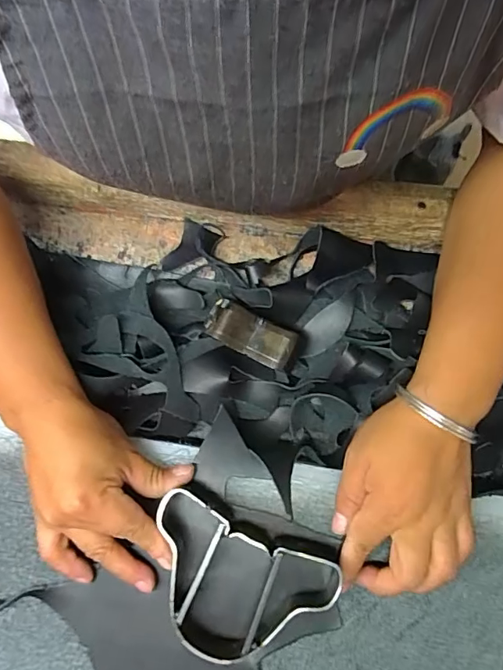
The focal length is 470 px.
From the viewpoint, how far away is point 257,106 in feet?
0.703

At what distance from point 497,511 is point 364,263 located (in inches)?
8.50

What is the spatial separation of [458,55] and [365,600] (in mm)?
348

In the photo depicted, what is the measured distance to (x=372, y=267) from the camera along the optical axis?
15.71 inches

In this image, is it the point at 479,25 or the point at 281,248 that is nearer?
the point at 479,25

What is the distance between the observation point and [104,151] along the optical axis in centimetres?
24.5

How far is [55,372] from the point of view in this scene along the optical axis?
1.105 feet

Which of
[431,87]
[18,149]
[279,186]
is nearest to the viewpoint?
[431,87]

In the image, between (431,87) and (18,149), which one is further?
(18,149)

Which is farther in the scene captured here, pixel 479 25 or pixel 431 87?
pixel 431 87

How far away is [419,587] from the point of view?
317 mm

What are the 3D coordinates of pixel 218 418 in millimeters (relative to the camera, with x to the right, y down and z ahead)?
(-26, 67, 377)

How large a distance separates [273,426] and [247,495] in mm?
62

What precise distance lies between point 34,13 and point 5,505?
332mm

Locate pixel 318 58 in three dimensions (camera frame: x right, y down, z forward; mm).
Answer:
(28, -117, 201)

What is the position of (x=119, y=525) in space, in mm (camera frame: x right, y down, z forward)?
(-87, 126, 313)

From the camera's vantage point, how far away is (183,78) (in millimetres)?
207

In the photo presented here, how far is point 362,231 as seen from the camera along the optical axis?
400 millimetres

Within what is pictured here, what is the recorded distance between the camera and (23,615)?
13.89 inches

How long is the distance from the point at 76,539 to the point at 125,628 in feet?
0.276

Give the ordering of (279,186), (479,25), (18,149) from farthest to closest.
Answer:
1. (18,149)
2. (279,186)
3. (479,25)

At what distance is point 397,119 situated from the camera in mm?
235

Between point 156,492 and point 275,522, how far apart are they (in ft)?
0.305
